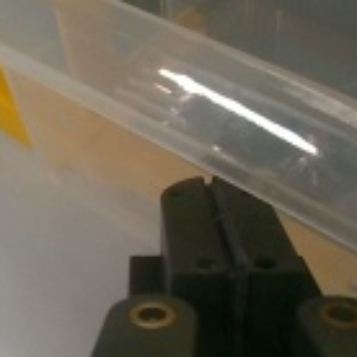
Looking through the camera, the spot at (251, 332) is about 8.0 cm away.
The camera sees the spot at (239, 343) at a depth of 8.1 cm.
The nearer to the camera, of the spot at (352, 304) and the spot at (176, 220), is the spot at (352, 304).
Between the spot at (50, 37) and the spot at (55, 345), the object deeper in the scene is the spot at (55, 345).
The range from the camera to the spot at (304, 295) is 8.0 cm.
The distance from the spot at (251, 332) to the spot at (352, 304) is 1.5 cm.
